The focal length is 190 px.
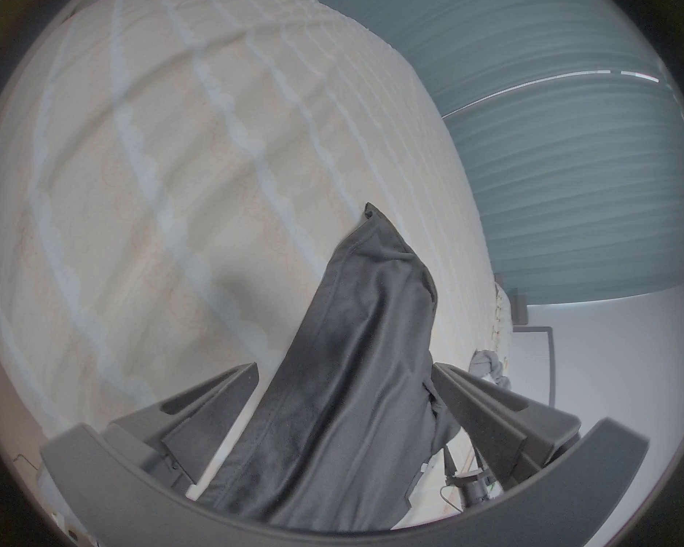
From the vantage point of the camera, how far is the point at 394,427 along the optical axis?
0.202 meters

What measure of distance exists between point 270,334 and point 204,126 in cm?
15.8

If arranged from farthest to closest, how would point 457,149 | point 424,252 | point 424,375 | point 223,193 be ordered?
point 457,149
point 424,252
point 424,375
point 223,193

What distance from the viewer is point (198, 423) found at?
44 mm

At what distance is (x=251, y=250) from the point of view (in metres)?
0.120

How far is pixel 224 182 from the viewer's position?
108 millimetres

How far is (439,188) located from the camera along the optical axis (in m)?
0.423

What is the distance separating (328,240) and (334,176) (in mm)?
69

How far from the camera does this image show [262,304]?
0.123 meters

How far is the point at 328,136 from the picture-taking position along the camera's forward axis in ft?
0.584

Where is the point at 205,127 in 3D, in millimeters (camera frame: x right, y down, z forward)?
(-98, -105, 96)

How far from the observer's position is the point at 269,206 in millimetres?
131

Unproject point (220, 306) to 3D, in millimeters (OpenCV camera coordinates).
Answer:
(-75, 20, 104)

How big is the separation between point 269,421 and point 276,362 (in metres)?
0.045

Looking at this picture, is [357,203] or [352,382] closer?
[352,382]

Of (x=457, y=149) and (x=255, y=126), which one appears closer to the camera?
(x=255, y=126)

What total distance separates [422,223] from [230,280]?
30.2 cm

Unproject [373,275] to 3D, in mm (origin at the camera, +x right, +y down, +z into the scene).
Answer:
(32, 2, 193)

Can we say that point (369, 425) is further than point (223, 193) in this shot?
Yes

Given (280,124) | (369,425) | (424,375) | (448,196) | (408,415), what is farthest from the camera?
(448,196)

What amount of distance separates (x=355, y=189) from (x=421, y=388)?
0.294 m

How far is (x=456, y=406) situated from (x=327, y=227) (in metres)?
0.156

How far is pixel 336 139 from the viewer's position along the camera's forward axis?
0.609 ft
